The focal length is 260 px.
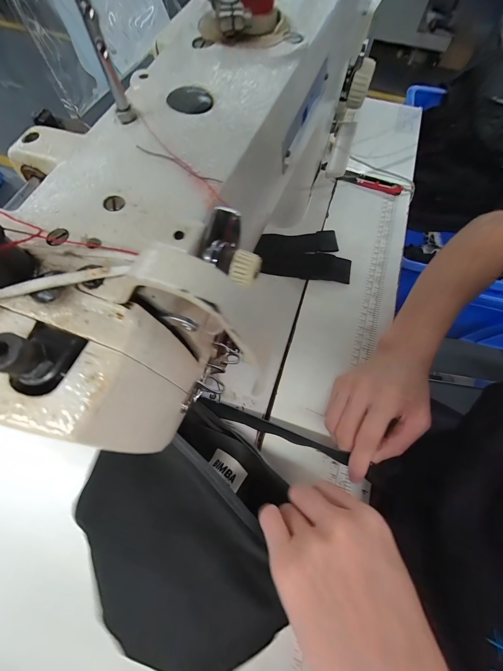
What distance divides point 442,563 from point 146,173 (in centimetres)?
34.8

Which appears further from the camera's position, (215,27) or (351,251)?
(351,251)

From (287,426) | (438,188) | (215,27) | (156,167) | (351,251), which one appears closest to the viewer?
(156,167)

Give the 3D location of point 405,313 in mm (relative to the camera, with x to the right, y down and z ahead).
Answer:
(173, -25, 296)

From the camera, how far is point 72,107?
354 millimetres

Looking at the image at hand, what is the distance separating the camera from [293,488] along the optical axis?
196 millimetres

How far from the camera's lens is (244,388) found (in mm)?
290

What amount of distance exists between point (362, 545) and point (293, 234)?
35.3 cm

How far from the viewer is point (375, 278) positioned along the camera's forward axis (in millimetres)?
347

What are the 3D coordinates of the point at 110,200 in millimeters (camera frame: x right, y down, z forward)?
(-52, -49, 96)

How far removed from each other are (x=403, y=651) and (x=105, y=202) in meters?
0.215

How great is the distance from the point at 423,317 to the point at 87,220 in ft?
0.997

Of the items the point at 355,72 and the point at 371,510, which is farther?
the point at 355,72

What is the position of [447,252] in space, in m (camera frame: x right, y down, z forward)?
(0.236, -0.100, 0.317)

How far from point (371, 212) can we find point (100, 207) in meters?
0.403

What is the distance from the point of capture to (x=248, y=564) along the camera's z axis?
0.176m

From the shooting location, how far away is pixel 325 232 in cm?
36.9

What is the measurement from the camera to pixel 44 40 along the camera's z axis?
326 millimetres

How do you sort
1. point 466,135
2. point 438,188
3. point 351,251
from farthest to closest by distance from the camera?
point 438,188 > point 466,135 > point 351,251

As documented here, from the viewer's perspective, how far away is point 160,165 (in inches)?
4.10

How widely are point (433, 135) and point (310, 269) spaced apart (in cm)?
51.5

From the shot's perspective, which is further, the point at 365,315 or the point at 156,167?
the point at 365,315

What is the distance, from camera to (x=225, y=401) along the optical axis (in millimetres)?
281
